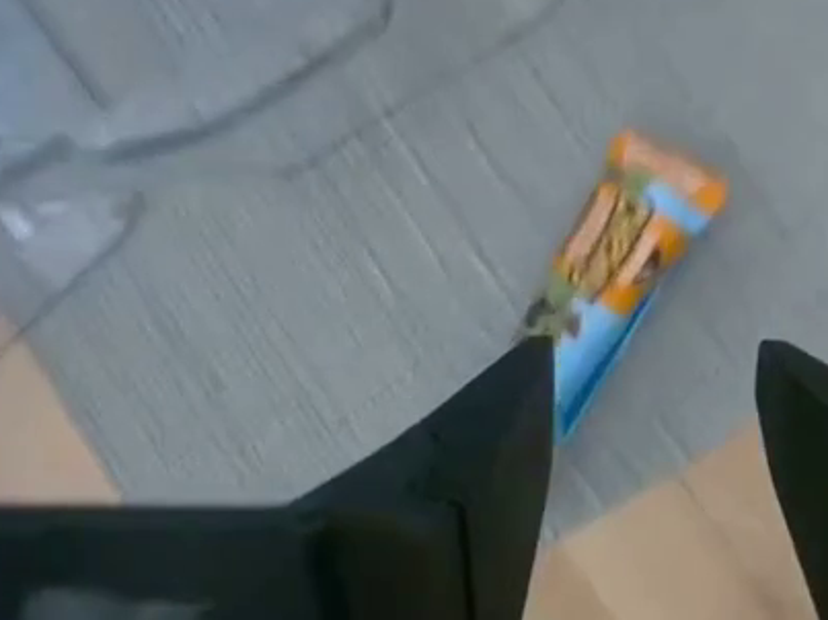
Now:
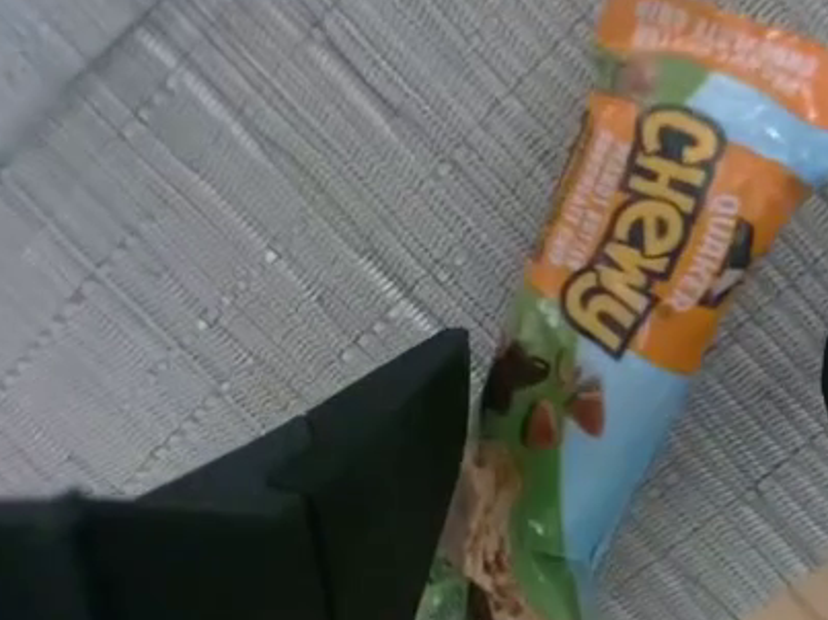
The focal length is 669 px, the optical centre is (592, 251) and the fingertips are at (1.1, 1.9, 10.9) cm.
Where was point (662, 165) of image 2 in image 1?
[625, 217]
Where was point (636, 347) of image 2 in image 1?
[600, 299]
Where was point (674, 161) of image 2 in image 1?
[631, 215]
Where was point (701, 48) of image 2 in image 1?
[654, 166]
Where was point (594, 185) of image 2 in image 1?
[593, 222]
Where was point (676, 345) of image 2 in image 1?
[619, 300]
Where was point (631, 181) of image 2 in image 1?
[610, 222]
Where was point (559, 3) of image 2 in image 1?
[592, 132]
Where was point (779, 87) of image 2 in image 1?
[686, 190]
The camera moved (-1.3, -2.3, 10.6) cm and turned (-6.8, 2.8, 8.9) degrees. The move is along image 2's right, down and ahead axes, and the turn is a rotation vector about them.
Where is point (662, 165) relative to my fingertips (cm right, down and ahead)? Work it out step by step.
Match in image 1: (625, 217)
Lens distortion: small
Corrected for the turn = (625, 217) rotated by (6.8, -2.8, -8.9) degrees = (581, 135)
Parallax in x = 581 − 662 = -81 px
Pixels from centre = 581 − 592 = -11 px
Depth = (focal length × move right − pixels from centre × move ahead) / parallax = (669 × (-1.3) − (-11) × 10.6) / (-81) = (-869.7 − (-116.6)) / (-81) = -753.1 / (-81) = 9.3 cm
Right of the camera = (x − centre x) × depth / focal length = (662 − 592) × 9.3 / 669 = 1.0 cm
Down from the camera = (y − centre y) × depth / focal length = (165 − 251) × 9.3 / 669 = -1.2 cm
From the fingertips = (right, down, depth) − fingertips = (1.0, -1.2, 9.3) − (1.1, 1.9, 10.9) = (-0.1, -3.1, -1.6) cm
Between the fingers? no
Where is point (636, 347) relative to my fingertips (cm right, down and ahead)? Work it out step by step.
Match in image 1: (600, 299)
Lens distortion: small
Corrected for the turn = (600, 299) rotated by (6.8, -2.8, -8.9) degrees = (569, 221)
Parallax in y = 221 − 347 = -126 px
Pixels from centre = 221 − 251 = -30 px
Depth = (focal length × move down − pixels from centre × move ahead) / parallax = (669 × (-2.3) − (-30) × 10.6) / (-126) = (-1538.7 − (-318)) / (-126) = -1220.7 / (-126) = 9.7 cm
Right of the camera = (x − centre x) × depth / focal length = (636 − 592) × 9.7 / 669 = 0.6 cm
Down from the camera = (y − centre y) × depth / focal length = (347 − 251) × 9.7 / 669 = 1.4 cm
From the fingertips = (right, down, depth) − fingertips = (0.6, 1.4, 9.7) − (1.1, 1.9, 10.9) = (-0.5, -0.5, -1.2) cm
Between the fingers? yes
